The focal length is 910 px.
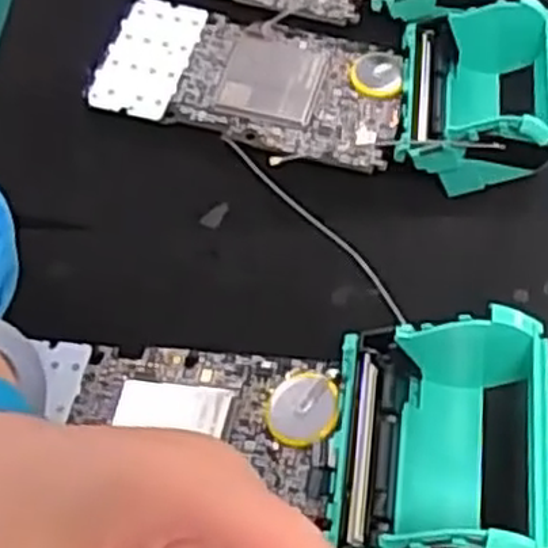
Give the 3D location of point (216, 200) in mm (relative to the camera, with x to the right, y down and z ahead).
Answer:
(-23, -30, 373)

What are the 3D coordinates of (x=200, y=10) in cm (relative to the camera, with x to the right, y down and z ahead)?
(-3.3, -11.9, 42.1)

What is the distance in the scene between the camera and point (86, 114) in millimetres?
397

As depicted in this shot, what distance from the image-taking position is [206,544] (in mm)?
197

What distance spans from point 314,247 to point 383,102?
94 mm

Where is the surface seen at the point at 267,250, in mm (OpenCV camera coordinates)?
(-2, -8, 329)

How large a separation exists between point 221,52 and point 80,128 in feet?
0.23

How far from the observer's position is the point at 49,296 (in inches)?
13.09

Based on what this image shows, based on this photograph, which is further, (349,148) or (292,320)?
(349,148)

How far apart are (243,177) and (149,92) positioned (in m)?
0.06

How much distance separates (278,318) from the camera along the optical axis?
306mm

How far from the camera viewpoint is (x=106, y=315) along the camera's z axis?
32.6cm

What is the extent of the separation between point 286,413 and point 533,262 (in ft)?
0.31

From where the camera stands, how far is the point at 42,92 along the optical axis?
1.314 feet

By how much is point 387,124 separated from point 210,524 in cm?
23.0

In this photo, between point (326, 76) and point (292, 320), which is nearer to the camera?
point (292, 320)

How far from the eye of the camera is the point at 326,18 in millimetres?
410

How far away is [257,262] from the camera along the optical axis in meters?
0.33

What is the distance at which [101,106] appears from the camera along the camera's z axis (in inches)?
15.65

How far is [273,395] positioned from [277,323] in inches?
1.08
